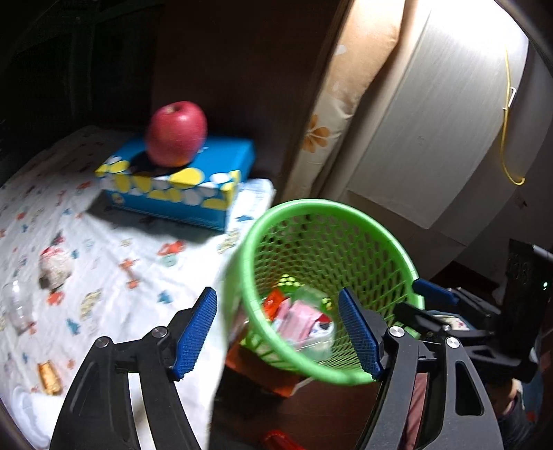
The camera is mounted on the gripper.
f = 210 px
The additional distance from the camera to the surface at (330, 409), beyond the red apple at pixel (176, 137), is 40.5 cm.
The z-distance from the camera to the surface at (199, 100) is 30.5 cm.
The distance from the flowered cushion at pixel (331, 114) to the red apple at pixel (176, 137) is 50.2 cm.
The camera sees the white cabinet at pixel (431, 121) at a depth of 39.8 cm.
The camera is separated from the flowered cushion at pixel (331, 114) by 54.8 cm.
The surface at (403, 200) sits 60.1 cm from the camera.
